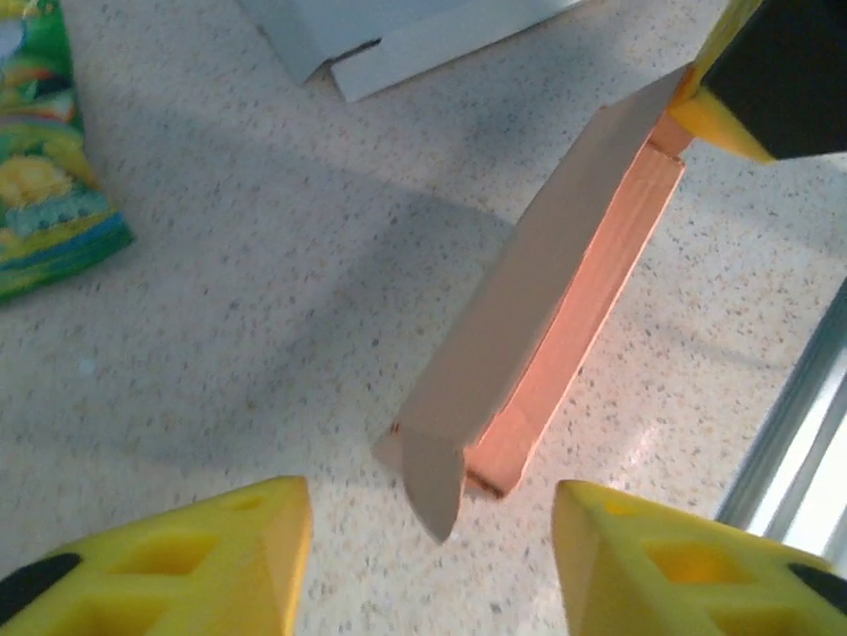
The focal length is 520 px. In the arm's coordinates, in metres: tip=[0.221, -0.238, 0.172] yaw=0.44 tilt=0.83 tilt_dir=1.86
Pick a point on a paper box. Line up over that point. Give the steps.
Paper box: pixel (539, 331)
Spot straight below the gripper: (376, 502)
Gap right in the picture ≈ 0.037 m
Gap up in the picture ≈ 0.047 m
Picture right, in the arm's axes = (cos(yaw), sin(yaw)) = (cos(0.44), sin(0.44)) = (0.905, 0.426)
Picture up, in the arm's axes = (-sin(yaw), cos(yaw)) = (-0.426, 0.905)
Move = gap right · picture right + gap up · picture up = 0.037 · (0.905, 0.426) + 0.047 · (-0.426, 0.905) = (0.013, 0.058) m
New position = tip + move = (0.221, -0.238) + (0.013, 0.058) = (0.234, -0.180) m
Length of the move = √(0.013² + 0.058²) = 0.059 m
Lined up to begin with (within 0.02 m)? 0.059 ≥ 0.02, so no
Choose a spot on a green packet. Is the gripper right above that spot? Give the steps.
Green packet: pixel (60, 224)
Spot straight below the gripper: (376, 502)
Gap right in the picture ≈ -0.151 m
Gap up in the picture ≈ 0.118 m
Picture right, in the arm's axes = (cos(yaw), sin(yaw)) = (cos(0.44), sin(0.44)) = (0.905, 0.426)
Picture up, in the arm's axes = (-sin(yaw), cos(yaw)) = (-0.426, 0.905)
Move = gap right · picture right + gap up · picture up = -0.151 · (0.905, 0.426) + 0.118 · (-0.426, 0.905) = (-0.187, 0.042) m
New position = tip + move = (0.221, -0.238) + (-0.187, 0.042) = (0.034, -0.196) m
Length of the move = √((-0.187)² + 0.042²) = 0.192 m
Lined up (within 0.02 m)? 0.192 ≥ 0.02, so no
